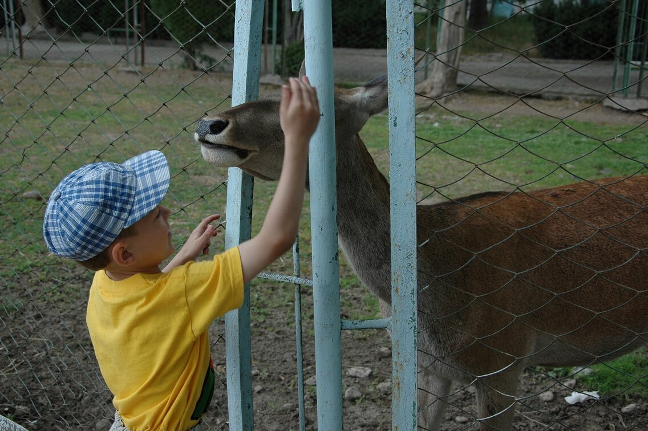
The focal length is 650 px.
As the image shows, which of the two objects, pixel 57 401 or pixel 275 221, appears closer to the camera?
pixel 275 221

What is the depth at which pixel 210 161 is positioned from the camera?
224 centimetres

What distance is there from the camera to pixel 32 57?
17.8m

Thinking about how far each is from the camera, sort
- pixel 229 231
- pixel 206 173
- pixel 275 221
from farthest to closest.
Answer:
pixel 206 173 > pixel 229 231 > pixel 275 221

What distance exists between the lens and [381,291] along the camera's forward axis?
282 cm

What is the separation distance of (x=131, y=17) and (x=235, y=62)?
18031 millimetres

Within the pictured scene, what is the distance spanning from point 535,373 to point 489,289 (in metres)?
1.40

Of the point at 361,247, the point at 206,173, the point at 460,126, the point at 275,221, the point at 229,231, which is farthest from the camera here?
the point at 460,126

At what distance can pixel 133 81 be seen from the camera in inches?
574

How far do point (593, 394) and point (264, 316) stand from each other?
2141mm

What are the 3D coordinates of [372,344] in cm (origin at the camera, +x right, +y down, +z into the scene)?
(32, 86, 434)

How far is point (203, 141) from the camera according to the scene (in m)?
2.27

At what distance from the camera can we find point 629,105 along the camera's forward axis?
12.1 meters

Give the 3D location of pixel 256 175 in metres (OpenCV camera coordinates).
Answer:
(-0.25, -0.15, 2.43)

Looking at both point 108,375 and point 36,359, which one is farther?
point 36,359

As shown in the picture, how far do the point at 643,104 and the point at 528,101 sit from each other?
2239 millimetres

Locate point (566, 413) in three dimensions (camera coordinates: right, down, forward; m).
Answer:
(1.38, 1.12, 3.71)

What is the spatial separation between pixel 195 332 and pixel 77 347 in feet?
8.33

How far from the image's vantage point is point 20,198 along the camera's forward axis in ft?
20.0

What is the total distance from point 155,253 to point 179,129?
8.49m

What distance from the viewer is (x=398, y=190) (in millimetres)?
1804

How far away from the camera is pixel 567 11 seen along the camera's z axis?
17.9m
